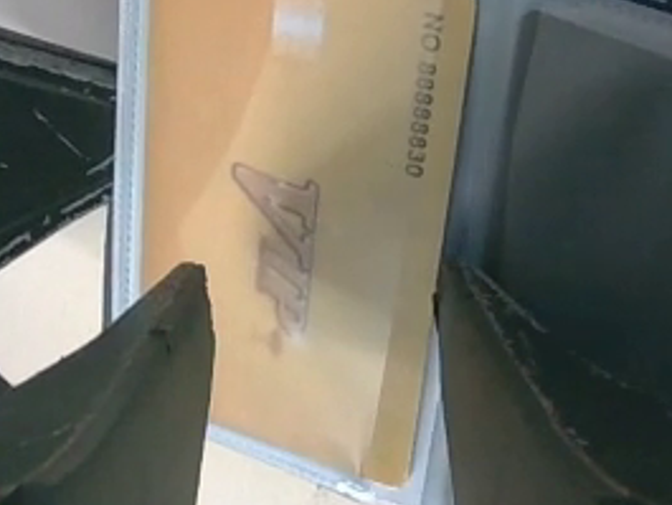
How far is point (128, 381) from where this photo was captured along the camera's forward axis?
0.097 m

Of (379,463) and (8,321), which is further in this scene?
(8,321)

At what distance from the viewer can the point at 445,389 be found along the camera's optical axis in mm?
141

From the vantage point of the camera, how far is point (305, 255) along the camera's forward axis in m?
0.165

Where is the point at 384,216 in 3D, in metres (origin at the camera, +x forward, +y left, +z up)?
(0.156, -0.008, 0.006)

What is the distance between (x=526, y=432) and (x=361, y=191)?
0.074 metres

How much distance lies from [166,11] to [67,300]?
10.5cm

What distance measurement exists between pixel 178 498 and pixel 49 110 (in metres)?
0.088

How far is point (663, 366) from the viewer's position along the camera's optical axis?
135 mm

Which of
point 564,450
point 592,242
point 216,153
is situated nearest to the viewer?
point 564,450

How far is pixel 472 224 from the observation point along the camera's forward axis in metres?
0.150

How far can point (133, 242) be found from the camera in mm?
178

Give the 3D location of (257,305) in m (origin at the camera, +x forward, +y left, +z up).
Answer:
(0.173, 0.014, -0.009)

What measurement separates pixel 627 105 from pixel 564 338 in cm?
3.6

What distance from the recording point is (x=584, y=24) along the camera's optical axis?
13.0 centimetres

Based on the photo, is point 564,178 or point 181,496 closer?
point 181,496

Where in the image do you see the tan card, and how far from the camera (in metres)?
(282, 133), 0.159 metres

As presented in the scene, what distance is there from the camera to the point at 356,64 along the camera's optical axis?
15.0 cm
